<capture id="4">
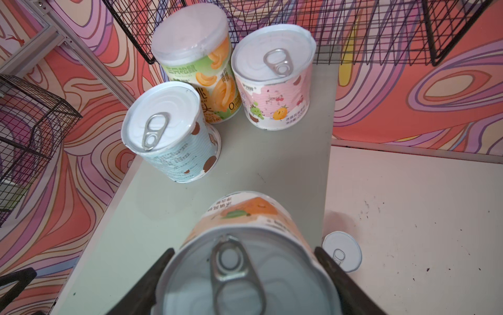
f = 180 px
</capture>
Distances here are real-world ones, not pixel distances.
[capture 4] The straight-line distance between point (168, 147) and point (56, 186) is 67 centimetres.
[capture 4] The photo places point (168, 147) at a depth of 14 centimetres.
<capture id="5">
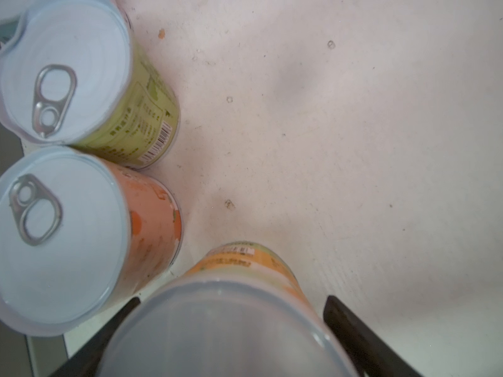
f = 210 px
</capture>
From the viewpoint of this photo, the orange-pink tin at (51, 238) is 9 centimetres away.
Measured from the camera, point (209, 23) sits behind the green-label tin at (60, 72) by 6 centimetres.
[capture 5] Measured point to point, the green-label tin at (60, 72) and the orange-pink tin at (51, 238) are 7 centimetres apart.
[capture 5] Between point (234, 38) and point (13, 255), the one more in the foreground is point (13, 255).
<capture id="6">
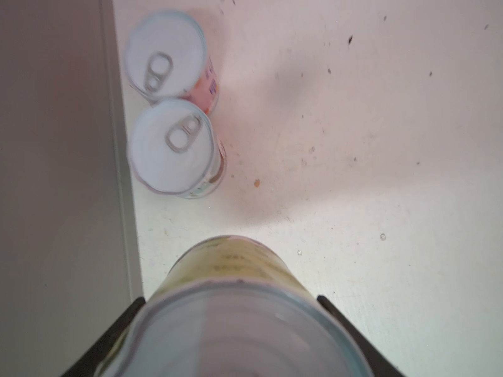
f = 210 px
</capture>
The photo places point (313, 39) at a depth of 23 centimetres.
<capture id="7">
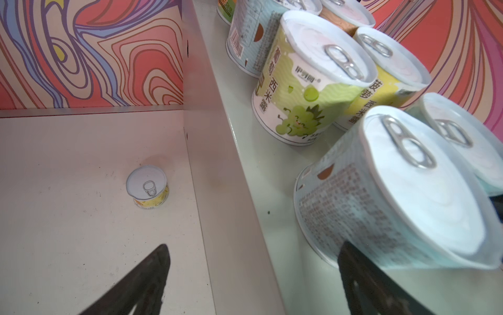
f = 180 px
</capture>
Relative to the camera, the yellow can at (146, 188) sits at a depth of 37 centimetres.
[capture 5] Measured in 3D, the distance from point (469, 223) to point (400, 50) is 11 centimetres.
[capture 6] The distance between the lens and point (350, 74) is 23 centimetres.
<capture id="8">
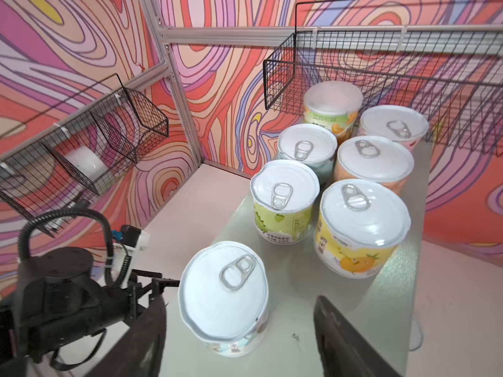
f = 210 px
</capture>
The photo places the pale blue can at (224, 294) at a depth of 17 centimetres.
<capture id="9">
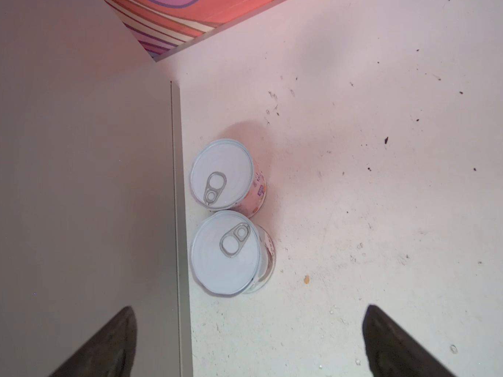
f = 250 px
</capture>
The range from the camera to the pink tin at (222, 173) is 26 centimetres.
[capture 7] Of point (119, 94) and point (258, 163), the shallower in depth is point (258, 163).
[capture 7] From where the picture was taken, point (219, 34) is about 20 centimetres away.
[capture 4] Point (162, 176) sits 20 centimetres from the camera.
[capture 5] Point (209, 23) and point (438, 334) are 24 centimetres apart.
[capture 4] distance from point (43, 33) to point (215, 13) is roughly 61 centimetres
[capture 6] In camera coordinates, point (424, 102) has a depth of 22 centimetres.
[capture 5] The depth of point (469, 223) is 14 centimetres.
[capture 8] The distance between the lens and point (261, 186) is 24 centimetres.
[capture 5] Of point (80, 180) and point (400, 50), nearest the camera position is point (80, 180).
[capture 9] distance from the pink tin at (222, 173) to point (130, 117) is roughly 12 centimetres
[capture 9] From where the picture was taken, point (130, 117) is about 27 centimetres away.
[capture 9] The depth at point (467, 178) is 25 centimetres.
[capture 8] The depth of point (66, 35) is 45 centimetres.
